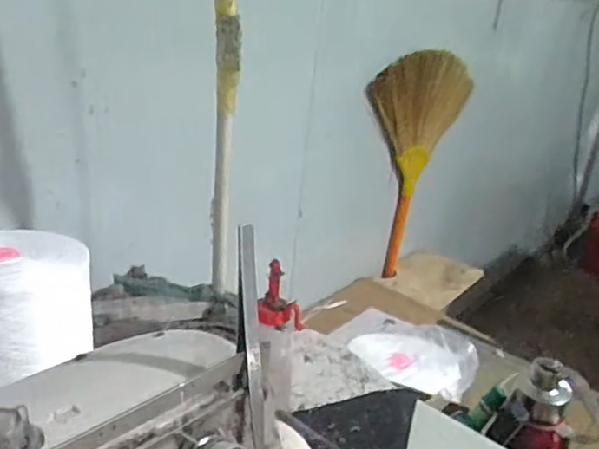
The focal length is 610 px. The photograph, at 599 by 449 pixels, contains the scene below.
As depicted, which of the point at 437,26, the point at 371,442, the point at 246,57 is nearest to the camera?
the point at 371,442

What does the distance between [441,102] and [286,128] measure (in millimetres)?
408

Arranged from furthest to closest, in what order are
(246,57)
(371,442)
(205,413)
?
(246,57) > (371,442) > (205,413)

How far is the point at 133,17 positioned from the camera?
0.747m

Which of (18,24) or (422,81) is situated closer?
(18,24)

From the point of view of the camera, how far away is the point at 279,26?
1.022 m

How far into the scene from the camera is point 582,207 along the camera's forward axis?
94.43 inches

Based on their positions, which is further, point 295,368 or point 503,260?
point 503,260

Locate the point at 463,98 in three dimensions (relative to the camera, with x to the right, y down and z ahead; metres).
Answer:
(0.364, -0.281, 1.363)

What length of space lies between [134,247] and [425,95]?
0.710 metres

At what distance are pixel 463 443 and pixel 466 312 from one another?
1.341 meters

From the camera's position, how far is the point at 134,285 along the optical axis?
69.8 centimetres

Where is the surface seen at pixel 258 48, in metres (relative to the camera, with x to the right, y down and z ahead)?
(-0.070, -0.301, 1.046)

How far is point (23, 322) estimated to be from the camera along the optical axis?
17.38 inches

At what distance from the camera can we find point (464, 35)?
1.492 meters

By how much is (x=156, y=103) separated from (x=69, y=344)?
0.405 meters

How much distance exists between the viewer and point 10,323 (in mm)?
439

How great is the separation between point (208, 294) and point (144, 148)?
0.807 feet

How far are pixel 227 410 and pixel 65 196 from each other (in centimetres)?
52.5

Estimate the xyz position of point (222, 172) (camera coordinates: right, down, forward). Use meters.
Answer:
(-0.079, -0.053, 0.633)

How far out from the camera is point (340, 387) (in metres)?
0.627

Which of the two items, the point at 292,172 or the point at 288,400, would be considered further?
the point at 292,172

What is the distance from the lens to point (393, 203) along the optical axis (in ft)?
4.476
